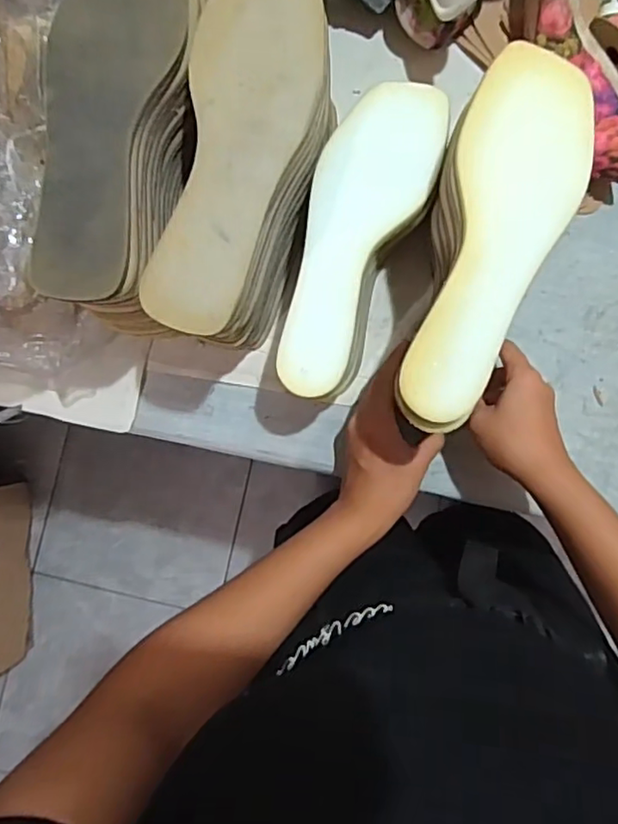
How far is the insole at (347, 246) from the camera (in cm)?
43.4
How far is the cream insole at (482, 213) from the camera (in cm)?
37.5
